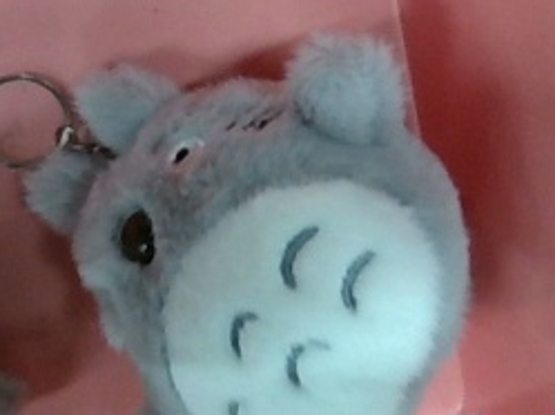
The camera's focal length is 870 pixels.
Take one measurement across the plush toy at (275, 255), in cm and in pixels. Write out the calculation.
Actual size ≈ 8.5 cm
Edge pixels: (102, 324), (451, 186)
Apparent size = √((451 − 102)² + (324 − 186)²) = 375 px
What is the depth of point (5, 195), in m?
0.224
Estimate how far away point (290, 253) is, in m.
0.166
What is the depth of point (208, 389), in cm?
17.6
